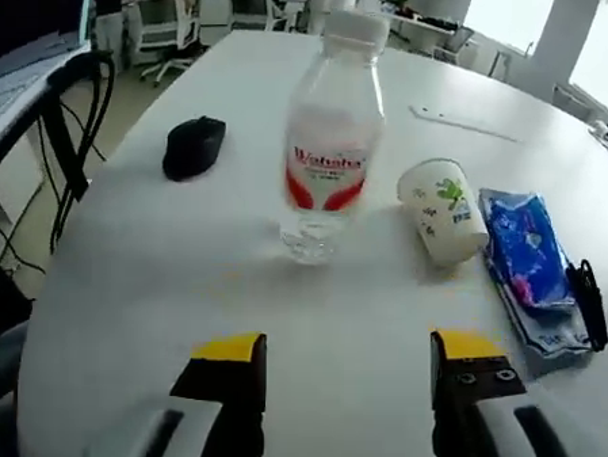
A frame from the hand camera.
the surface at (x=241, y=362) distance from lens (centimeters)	9
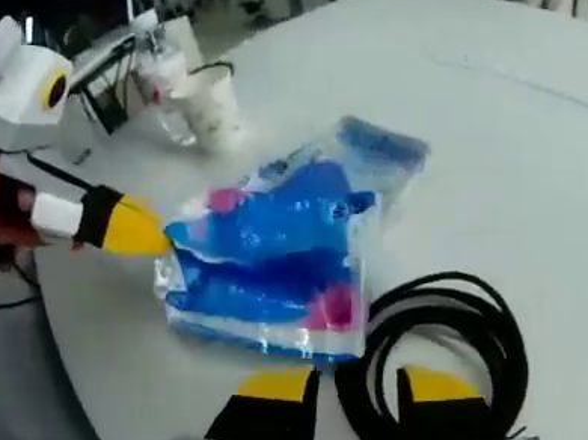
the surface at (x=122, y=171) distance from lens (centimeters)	40
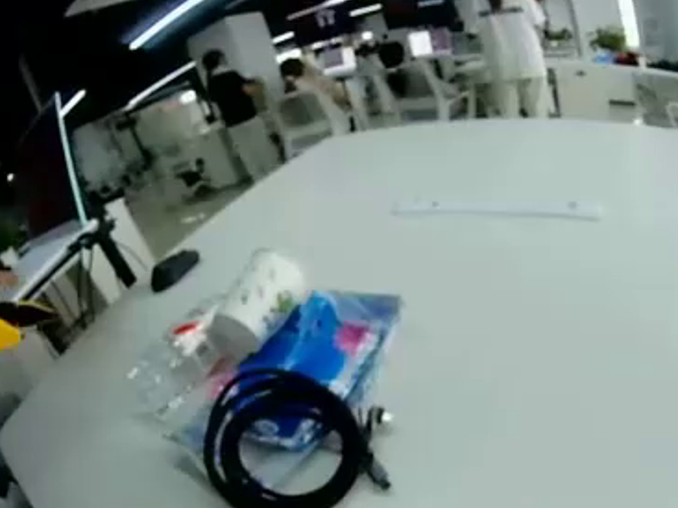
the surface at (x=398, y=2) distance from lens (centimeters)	291
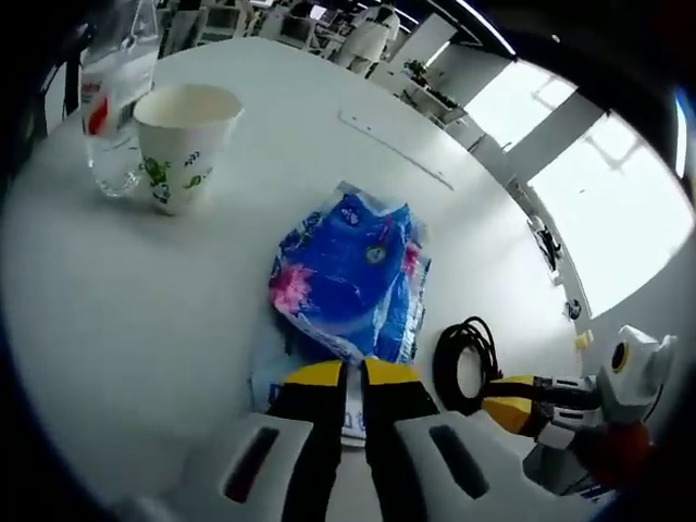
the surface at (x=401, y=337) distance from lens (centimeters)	17
